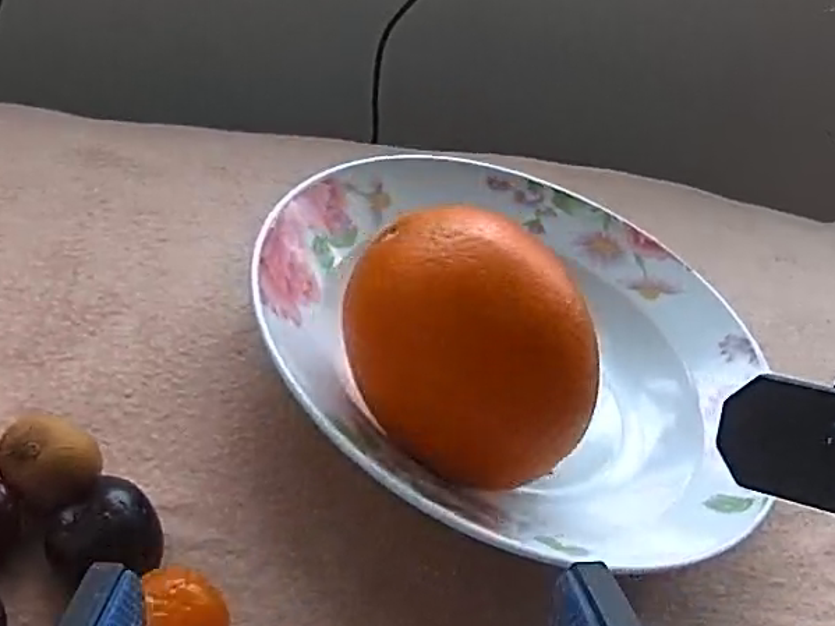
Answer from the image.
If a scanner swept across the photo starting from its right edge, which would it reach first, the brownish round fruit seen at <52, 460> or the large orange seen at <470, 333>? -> the large orange
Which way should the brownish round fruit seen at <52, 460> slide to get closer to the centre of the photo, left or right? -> right
